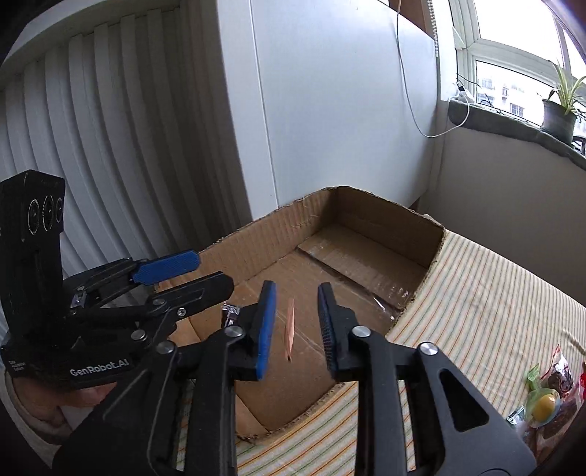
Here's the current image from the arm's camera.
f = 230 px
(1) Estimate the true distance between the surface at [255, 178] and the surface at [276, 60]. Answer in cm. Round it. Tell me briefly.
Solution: From the surface at [255, 178] to the surface at [276, 60] it is 13 centimetres.
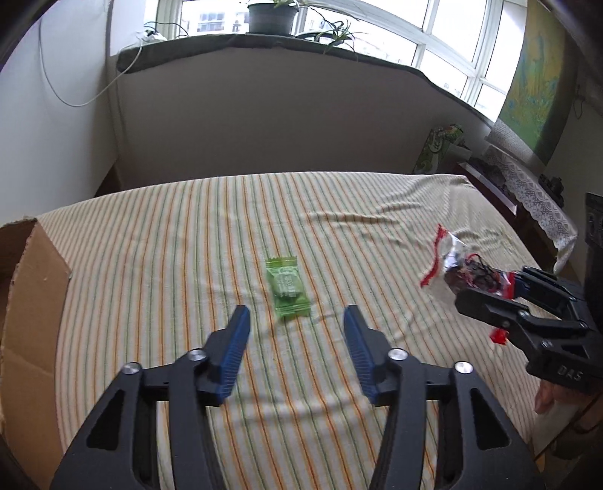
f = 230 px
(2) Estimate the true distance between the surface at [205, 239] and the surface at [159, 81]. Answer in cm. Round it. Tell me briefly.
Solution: From the surface at [205, 239] to the surface at [159, 81] it is 53 centimetres.
